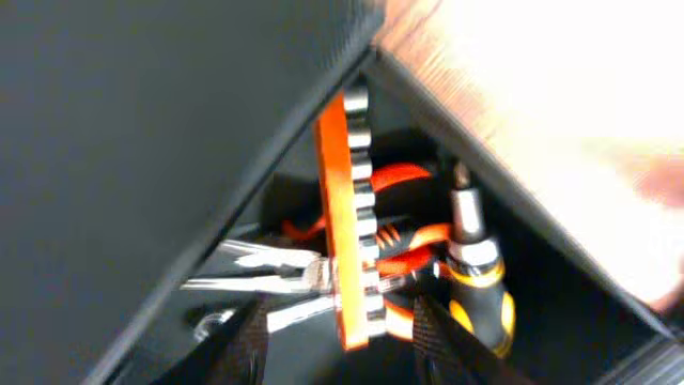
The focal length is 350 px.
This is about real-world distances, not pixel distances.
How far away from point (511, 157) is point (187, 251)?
6.78 inches

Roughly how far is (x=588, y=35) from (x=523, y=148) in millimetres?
61

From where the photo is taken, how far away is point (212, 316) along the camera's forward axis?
0.19 meters

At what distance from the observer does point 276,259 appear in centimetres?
15.9

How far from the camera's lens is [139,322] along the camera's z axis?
0.309 ft

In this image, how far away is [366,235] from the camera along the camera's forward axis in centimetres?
14.7

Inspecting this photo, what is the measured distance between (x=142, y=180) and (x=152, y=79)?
2.4 cm

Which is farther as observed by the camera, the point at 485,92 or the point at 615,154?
the point at 615,154

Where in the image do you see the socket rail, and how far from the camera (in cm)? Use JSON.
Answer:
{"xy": [342, 193], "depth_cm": 14.0}

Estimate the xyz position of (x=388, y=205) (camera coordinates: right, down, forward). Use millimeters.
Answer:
(24, 7, 184)

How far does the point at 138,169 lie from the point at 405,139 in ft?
0.40

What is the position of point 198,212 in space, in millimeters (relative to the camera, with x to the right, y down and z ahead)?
(-35, 5, 85)

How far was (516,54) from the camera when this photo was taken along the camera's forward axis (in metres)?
0.17

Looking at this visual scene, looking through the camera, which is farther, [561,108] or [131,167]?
[561,108]

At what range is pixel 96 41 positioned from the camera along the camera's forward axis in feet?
0.26

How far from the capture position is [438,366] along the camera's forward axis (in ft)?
0.24

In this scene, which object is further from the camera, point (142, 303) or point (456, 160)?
point (456, 160)

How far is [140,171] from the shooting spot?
8.5 centimetres
